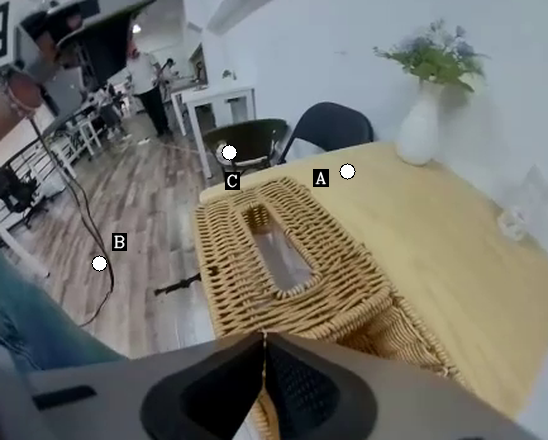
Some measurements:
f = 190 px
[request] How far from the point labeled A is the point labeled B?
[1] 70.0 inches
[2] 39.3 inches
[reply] [1]
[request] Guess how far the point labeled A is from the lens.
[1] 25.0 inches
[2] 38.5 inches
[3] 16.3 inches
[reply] [3]
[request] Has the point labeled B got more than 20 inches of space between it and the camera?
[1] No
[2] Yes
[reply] [2]
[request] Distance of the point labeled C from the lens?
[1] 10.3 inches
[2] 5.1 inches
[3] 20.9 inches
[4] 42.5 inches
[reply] [4]
